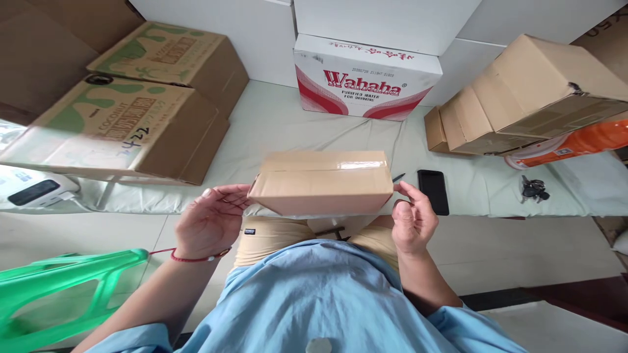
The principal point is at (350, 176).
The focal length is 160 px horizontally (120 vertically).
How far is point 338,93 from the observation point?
0.412 meters

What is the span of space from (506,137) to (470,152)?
9.9cm

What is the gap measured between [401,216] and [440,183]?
0.305 meters

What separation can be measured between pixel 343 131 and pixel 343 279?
18.03 inches

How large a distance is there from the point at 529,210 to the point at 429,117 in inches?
19.69

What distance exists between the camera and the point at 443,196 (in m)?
0.433

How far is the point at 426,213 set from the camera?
8.76 inches

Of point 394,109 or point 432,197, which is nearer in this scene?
point 432,197

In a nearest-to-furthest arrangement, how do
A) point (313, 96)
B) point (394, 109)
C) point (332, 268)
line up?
1. point (332, 268)
2. point (313, 96)
3. point (394, 109)

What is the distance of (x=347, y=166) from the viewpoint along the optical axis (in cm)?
24.8

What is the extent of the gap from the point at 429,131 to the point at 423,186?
0.832 ft

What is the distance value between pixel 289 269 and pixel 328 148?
0.368 m

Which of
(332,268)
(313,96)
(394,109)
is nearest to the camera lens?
(332,268)

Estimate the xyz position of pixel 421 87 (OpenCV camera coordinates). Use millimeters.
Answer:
(177, -293, 386)

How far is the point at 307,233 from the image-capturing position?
1.531 feet

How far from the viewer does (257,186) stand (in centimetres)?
22.1

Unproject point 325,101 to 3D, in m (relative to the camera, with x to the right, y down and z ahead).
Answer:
(-0.070, -0.283, 0.440)

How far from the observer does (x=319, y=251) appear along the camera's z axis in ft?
1.152

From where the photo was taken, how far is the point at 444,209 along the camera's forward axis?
0.419 meters

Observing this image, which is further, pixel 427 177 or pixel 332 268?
pixel 427 177

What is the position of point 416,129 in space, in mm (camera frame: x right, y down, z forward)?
(225, -214, 528)

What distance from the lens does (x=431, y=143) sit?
49.3cm
